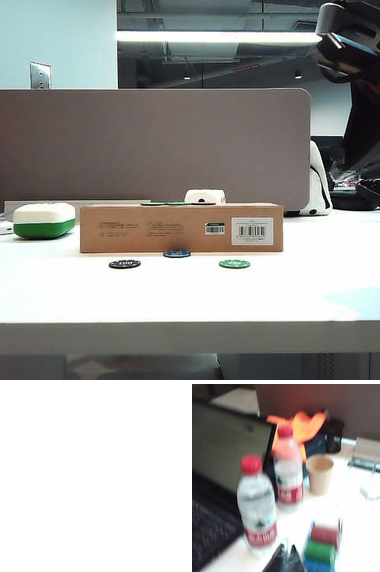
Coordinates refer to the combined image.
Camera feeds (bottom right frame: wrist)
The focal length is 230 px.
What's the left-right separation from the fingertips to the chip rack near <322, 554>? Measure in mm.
Approximately 32mm to the right.
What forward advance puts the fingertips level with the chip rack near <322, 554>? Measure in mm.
The chip rack near <322, 554> is 225mm ahead.
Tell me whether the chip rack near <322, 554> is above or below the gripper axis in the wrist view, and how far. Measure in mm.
A correction of 278mm down.
